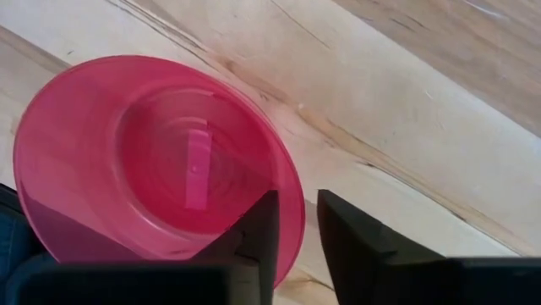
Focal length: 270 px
What is the distance between the camera and the surface at (42,53)? (in mm) Roughly is fine. Just the number.

147

the depth at the surface at (158,173)? (in mm) Roughly is fine. Just the number.

152

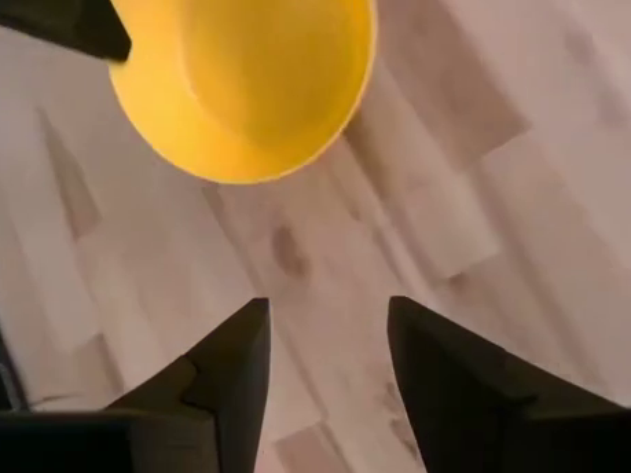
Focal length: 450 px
What is the distance between the camera and the surface at (385,382)? (in mm) Roughly is fine. Just the number.

261

the depth at the surface at (462,21)? (in mm) Roughly is fine. Just the number.

252

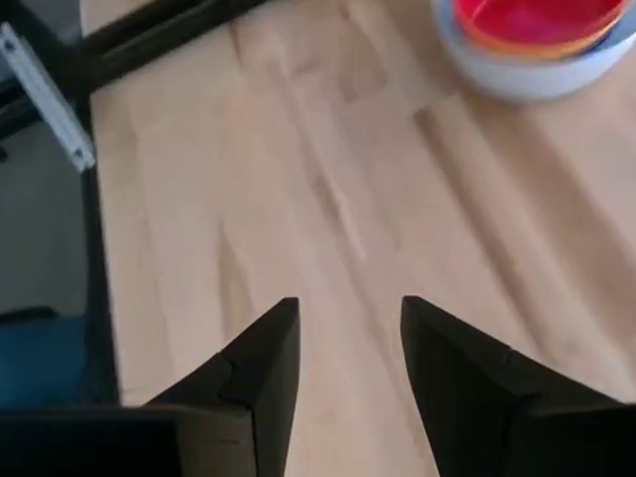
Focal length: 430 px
What is the distance between the camera and the surface at (444,21)? (in mm) Roughly is fine. Just the number.

337

the depth at the surface at (545,265)? (in mm) Roughly is fine. Just the number.

305

